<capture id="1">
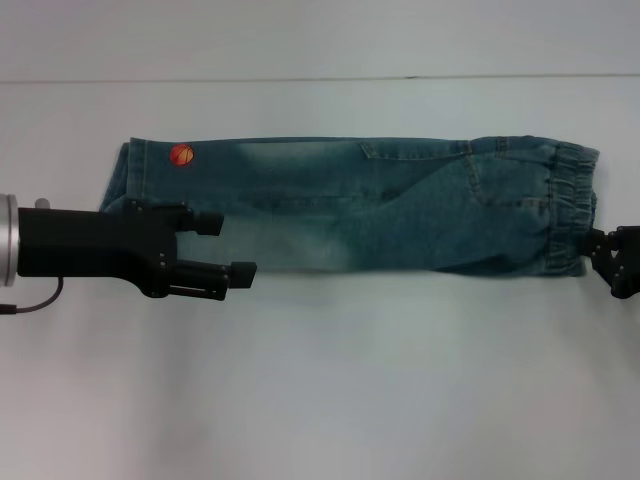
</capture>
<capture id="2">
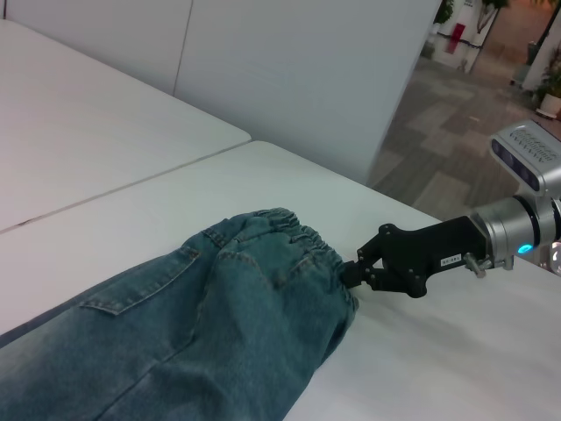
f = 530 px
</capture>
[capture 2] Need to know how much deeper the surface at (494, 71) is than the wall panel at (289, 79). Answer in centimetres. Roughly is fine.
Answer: 372
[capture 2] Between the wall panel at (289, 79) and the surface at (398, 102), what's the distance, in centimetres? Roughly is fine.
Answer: 19
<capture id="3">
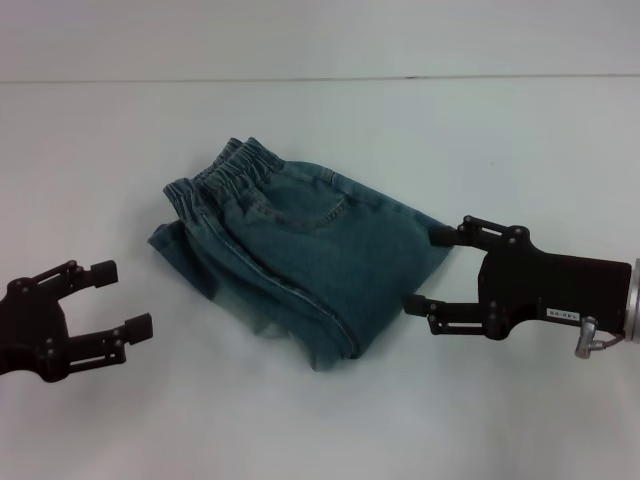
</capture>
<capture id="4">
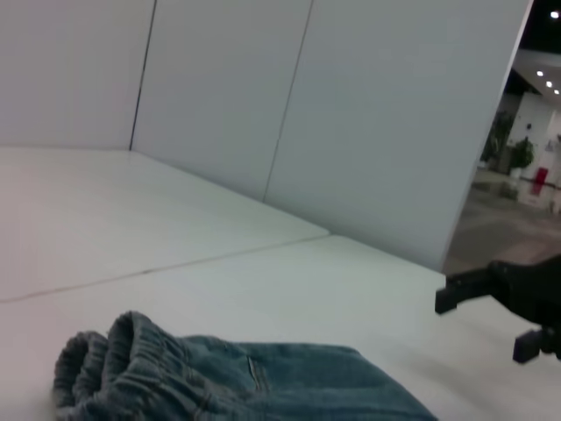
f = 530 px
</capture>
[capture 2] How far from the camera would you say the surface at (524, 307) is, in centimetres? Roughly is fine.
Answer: 65
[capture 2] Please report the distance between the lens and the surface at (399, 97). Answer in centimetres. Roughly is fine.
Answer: 85
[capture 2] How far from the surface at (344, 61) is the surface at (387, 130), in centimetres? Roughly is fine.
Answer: 13
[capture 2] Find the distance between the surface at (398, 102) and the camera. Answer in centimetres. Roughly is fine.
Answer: 85
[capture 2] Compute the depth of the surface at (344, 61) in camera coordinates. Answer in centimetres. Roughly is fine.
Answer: 86
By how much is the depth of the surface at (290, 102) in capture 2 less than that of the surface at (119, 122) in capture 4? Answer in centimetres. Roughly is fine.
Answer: 36
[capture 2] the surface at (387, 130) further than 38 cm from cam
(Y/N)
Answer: Y
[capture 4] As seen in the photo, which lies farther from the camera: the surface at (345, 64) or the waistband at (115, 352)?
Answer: surface at (345, 64)
